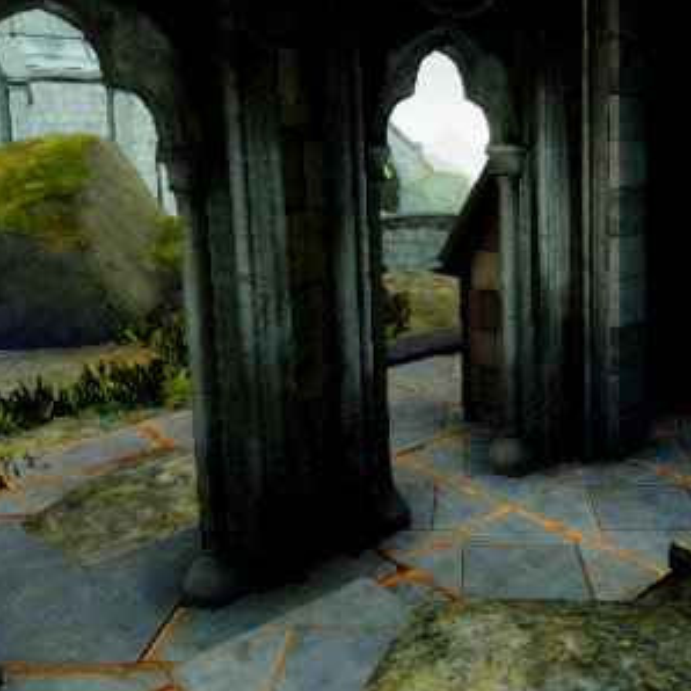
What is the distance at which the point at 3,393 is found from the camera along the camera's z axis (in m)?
9.50

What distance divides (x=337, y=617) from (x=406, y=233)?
78.7 feet

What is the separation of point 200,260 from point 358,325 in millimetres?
934

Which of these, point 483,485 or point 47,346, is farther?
point 47,346

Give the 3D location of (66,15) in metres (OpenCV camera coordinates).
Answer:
(-1.14, -1.38, 3.07)

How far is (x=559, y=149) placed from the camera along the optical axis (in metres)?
4.73

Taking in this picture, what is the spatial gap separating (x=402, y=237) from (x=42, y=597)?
24.0m

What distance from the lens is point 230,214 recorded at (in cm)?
362

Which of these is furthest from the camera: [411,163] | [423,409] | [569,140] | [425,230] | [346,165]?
[411,163]

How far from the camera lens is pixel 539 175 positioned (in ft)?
15.4

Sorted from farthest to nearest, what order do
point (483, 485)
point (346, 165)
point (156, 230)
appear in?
point (156, 230) > point (483, 485) > point (346, 165)

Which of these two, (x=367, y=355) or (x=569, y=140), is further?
(x=569, y=140)

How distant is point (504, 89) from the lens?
4529 millimetres

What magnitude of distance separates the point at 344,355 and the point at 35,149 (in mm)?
12527

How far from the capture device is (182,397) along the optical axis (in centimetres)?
786

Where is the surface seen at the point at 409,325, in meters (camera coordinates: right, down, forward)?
(0.90, -0.31, 10.17)

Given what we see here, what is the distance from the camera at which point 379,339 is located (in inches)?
169

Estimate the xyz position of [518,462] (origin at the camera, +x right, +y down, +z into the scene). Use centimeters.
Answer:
(119, 77, 507)

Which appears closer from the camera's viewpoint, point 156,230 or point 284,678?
point 284,678

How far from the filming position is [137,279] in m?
13.0

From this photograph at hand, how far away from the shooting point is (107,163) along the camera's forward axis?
14533 mm

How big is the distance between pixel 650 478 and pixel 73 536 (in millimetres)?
3600

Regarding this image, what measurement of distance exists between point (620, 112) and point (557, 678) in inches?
135
